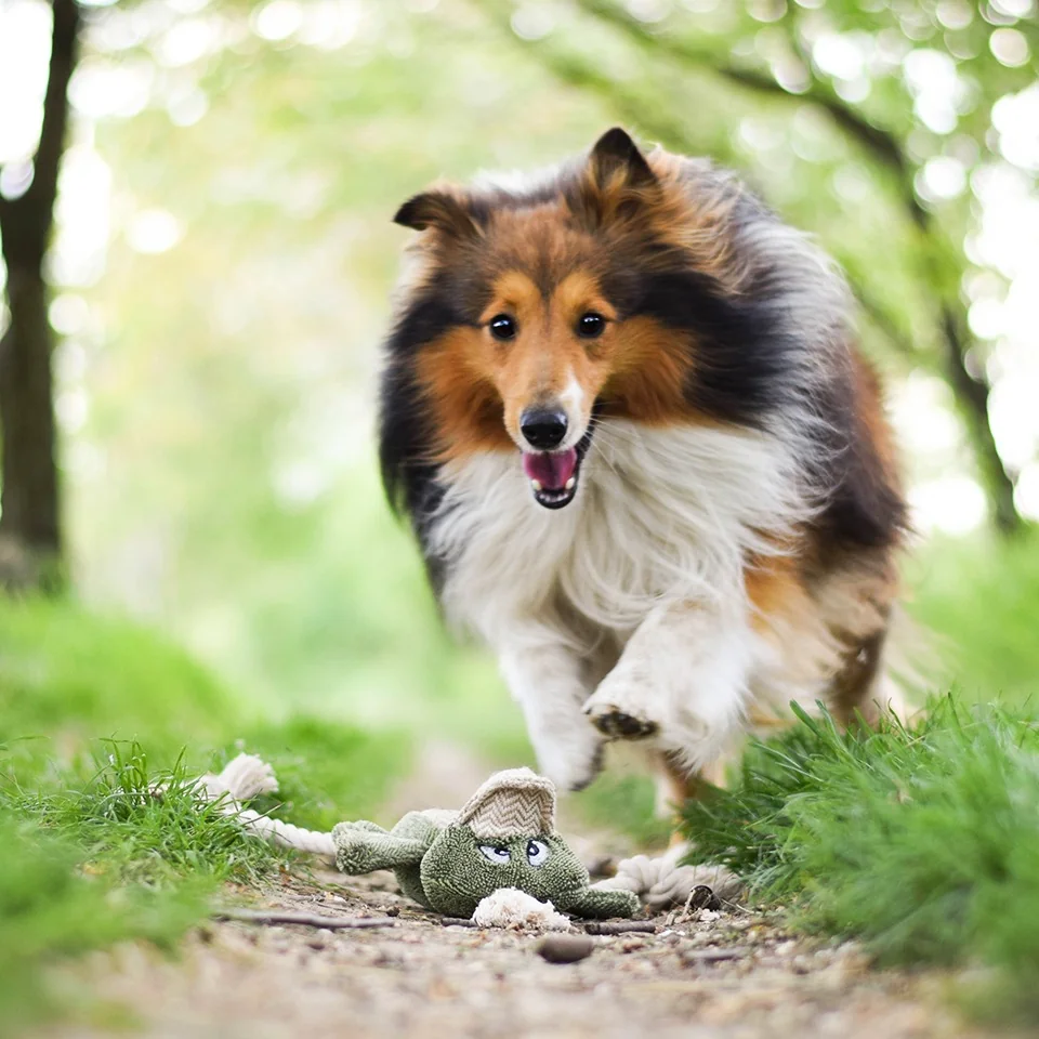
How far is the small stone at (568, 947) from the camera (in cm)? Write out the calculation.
Edge pixels: (536, 948), (594, 948)
Real size ≈ 11.7 cm
Apparent size = 594 - 536 = 58 px
Focal length ≈ 1310 px
Depth = focal length * real size / apparent size = 1310 * 11.7 / 58 = 264.3 cm
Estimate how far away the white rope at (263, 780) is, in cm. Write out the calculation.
Edge pixels: (222, 769), (333, 857)
Real size ≈ 37.8 cm
Apparent size = sqrt((333 - 222)^2 + (857 - 769)^2) = 142 px
Depth = focal length * real size / apparent size = 1310 * 37.8 / 142 = 348.7 cm
